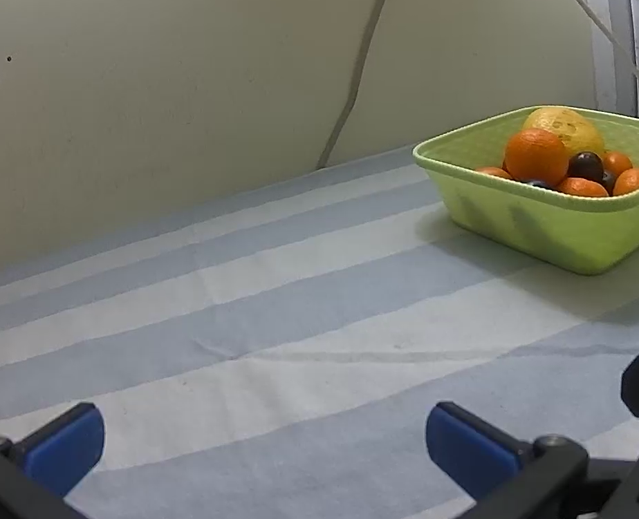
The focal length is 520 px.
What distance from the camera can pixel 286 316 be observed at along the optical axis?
29.7 centimetres

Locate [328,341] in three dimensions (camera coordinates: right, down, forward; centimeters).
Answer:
(0.5, 4.3, 26.8)

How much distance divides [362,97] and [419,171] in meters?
0.133

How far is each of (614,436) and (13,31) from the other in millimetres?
576

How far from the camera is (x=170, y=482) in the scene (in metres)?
0.200

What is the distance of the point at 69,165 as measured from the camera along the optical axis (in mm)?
491

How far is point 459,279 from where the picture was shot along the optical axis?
295 mm

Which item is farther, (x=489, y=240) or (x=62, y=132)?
(x=62, y=132)

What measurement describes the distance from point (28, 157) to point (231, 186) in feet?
0.740

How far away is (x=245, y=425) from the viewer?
22.4 centimetres

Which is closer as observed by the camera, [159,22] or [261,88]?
[159,22]

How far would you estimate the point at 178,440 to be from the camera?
0.729ft

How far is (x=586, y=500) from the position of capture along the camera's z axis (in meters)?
0.080

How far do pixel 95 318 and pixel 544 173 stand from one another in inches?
12.51

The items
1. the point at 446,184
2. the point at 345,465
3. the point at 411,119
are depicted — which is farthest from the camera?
the point at 411,119

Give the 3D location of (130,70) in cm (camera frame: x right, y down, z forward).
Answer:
(-18.8, -19.6, 47.4)

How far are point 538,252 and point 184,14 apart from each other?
0.401 m

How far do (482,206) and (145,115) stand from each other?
1.173 feet

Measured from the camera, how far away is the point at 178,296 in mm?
346

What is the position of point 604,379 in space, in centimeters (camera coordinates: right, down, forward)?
(13.0, 5.2, 20.3)

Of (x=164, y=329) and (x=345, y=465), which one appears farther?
(x=164, y=329)

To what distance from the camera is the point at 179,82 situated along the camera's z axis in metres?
0.495

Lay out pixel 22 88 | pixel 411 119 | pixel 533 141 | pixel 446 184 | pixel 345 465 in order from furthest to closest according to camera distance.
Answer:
pixel 411 119, pixel 22 88, pixel 446 184, pixel 533 141, pixel 345 465
